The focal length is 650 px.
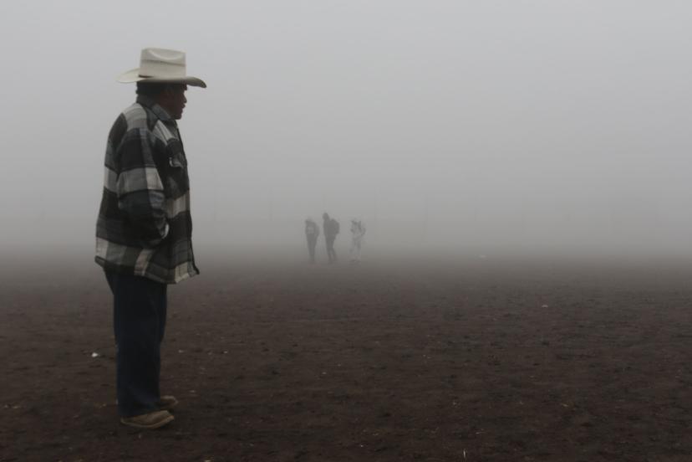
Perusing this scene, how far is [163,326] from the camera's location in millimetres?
4793

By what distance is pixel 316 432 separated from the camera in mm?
4328

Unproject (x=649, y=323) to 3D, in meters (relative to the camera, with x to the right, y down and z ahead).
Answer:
(4.28, 1.30, 9.16)

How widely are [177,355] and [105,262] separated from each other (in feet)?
9.64

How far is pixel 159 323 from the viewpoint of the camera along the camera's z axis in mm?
4672

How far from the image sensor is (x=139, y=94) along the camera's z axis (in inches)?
183

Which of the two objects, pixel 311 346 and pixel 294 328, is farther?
pixel 294 328

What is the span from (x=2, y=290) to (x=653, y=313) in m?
13.7

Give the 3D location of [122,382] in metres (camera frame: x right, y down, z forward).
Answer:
(-1.53, 1.03, 4.44)

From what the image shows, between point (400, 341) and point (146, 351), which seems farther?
point (400, 341)

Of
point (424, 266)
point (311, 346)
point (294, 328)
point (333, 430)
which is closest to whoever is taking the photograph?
point (333, 430)

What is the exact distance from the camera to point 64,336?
8.33 metres

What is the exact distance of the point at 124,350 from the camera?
4410 millimetres

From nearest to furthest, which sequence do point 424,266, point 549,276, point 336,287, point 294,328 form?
point 294,328 < point 336,287 < point 549,276 < point 424,266

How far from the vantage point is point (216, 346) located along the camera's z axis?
24.9ft

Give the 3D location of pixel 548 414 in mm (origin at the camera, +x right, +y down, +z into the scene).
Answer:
(1449, 1312, 4652)

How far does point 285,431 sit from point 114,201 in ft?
6.32

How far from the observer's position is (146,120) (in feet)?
14.6

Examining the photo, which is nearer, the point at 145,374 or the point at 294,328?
the point at 145,374

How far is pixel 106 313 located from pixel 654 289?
11.9 m

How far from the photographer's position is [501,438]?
13.6 ft

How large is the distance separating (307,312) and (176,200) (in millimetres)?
6683

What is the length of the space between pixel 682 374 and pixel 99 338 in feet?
21.4
